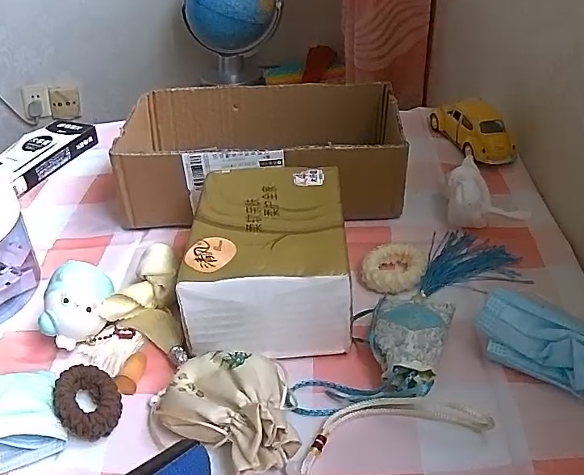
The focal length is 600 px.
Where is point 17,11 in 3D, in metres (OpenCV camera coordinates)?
(-0.724, -0.585, 1.358)

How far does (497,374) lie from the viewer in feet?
1.055

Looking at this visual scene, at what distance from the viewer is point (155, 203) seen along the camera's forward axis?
460 mm

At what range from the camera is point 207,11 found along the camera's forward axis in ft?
3.888

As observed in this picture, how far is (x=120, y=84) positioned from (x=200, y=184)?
114.6 centimetres

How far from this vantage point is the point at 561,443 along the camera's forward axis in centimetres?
27.4

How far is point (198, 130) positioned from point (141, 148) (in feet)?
0.223

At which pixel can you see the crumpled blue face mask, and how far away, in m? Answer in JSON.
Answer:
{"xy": [548, 342], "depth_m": 0.307}

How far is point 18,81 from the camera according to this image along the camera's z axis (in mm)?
1458

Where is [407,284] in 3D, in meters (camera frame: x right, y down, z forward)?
(0.076, 0.031, 0.388)

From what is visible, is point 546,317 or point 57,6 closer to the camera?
point 546,317

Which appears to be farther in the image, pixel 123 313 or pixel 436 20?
pixel 436 20

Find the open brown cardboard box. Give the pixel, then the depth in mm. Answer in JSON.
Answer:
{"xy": [257, 161], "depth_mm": 438}

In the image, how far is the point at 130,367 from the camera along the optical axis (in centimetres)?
33.7

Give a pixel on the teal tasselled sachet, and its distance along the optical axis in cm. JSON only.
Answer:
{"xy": [415, 334], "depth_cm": 32.2}

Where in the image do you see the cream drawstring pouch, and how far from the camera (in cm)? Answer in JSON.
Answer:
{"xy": [229, 411], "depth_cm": 27.9}

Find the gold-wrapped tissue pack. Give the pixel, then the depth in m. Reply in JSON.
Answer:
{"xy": [265, 266], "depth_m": 0.324}

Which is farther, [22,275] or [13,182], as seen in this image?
[13,182]

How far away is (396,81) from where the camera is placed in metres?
1.044

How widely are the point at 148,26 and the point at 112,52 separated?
11.6cm

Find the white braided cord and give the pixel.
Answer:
(385, 406)

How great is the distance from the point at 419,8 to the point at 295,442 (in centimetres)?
88.7

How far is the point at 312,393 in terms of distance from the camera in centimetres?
32.3
